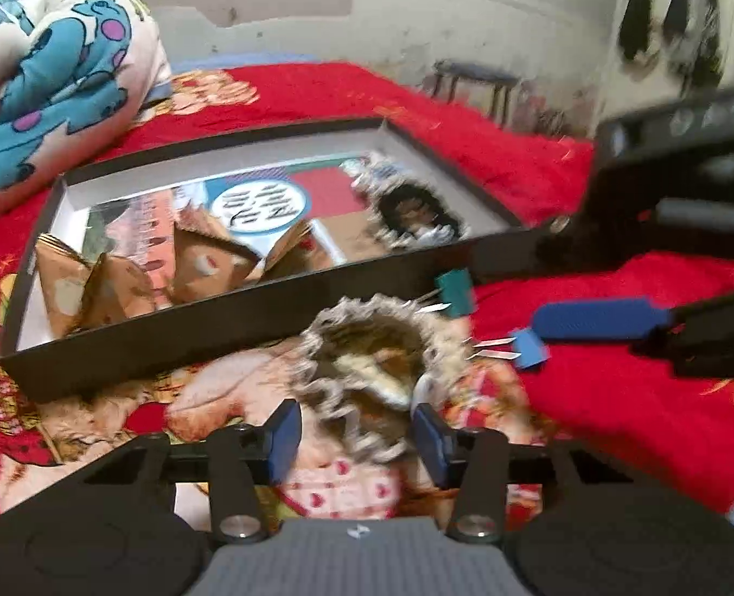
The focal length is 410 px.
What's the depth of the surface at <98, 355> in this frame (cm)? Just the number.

16.3

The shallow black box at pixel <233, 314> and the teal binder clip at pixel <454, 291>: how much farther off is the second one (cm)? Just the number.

4.3

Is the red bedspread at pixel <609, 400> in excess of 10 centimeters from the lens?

yes

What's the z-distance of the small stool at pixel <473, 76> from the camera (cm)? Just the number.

114.6

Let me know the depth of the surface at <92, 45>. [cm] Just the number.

30.8

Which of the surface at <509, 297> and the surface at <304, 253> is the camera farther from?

surface at <509, 297>

